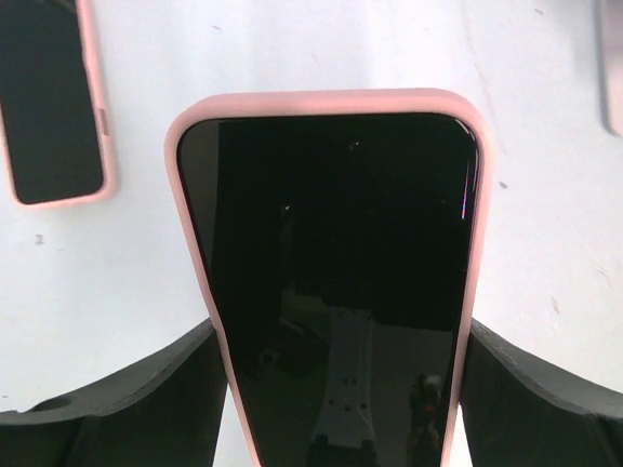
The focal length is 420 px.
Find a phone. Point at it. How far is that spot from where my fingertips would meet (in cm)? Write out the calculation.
Where the fingertips would meet: pixel (344, 313), depth: about 14.9 cm
Phone: pixel (330, 271), depth: about 10.6 cm
Ahead = object depth - fingertip depth = 10.6 - 14.9 = -4.3 cm
Right of the fingertips: about -0.3 cm
Down from the fingertips: about -1.5 cm
Straight-line distance = sqrt(ahead^2 + right^2 + down^2) = sqrt((-4.3)^2 + (-0.3)^2 + (-1.5)^2) = 4.6 cm
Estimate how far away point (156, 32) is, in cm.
29.2
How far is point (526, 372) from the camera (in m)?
0.09
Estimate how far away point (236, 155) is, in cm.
9.3
